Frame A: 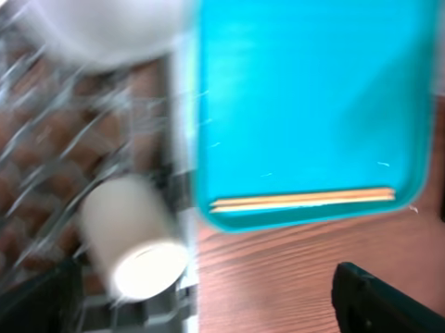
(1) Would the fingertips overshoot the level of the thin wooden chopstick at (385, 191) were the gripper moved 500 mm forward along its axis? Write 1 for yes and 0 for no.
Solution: 1
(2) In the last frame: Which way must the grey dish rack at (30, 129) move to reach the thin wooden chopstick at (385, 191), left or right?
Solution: Right.
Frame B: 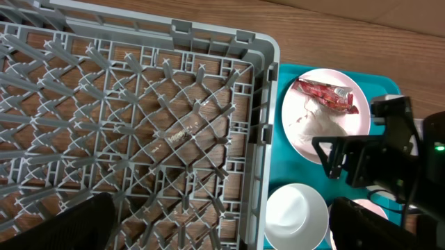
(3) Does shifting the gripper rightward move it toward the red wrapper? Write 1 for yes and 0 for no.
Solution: 1
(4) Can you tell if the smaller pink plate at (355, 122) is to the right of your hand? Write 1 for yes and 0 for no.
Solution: 1
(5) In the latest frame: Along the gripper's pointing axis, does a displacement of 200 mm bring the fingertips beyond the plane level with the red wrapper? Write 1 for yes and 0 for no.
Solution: 0
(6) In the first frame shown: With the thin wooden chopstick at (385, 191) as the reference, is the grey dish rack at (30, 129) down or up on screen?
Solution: Up.
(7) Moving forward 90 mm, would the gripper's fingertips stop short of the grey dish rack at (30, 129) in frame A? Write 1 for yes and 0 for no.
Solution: 1
